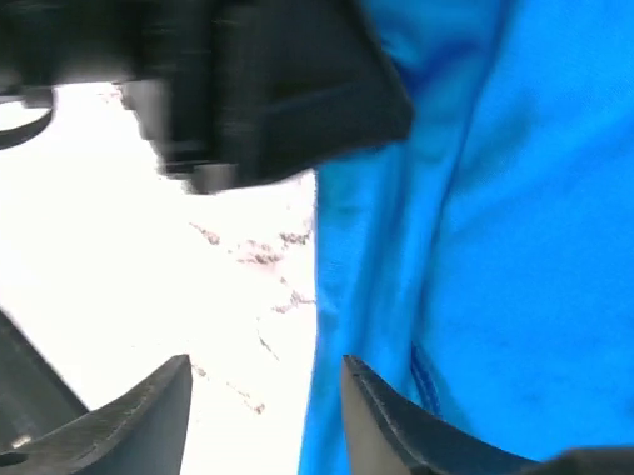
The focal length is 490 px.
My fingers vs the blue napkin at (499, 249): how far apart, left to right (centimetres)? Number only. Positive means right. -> +9.2
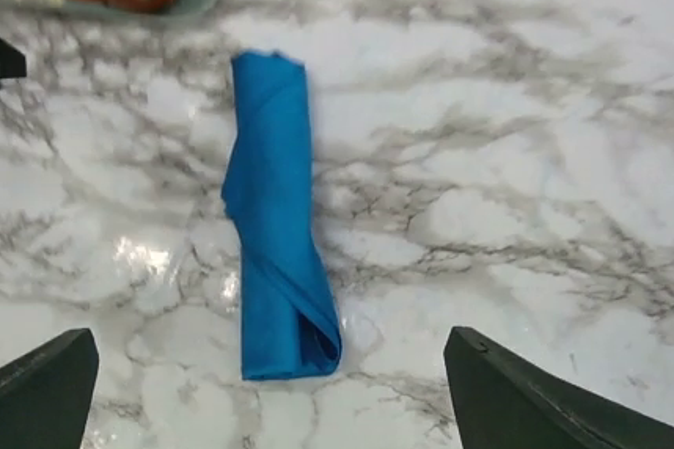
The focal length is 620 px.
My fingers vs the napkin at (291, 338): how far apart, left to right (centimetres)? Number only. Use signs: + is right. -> +0.6
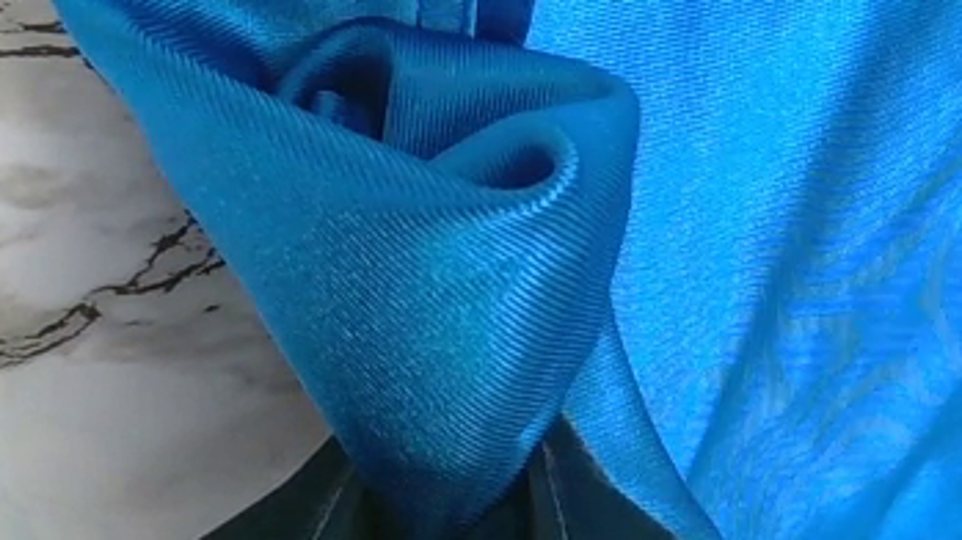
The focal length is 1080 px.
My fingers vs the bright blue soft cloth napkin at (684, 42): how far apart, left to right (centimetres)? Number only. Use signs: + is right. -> +3.1
